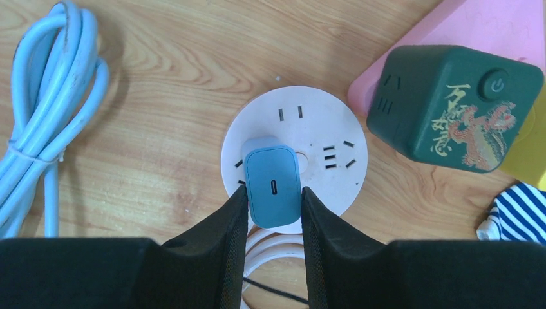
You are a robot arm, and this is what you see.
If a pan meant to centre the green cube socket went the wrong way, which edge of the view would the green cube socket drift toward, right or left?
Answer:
right
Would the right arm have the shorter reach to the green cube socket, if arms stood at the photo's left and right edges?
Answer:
yes
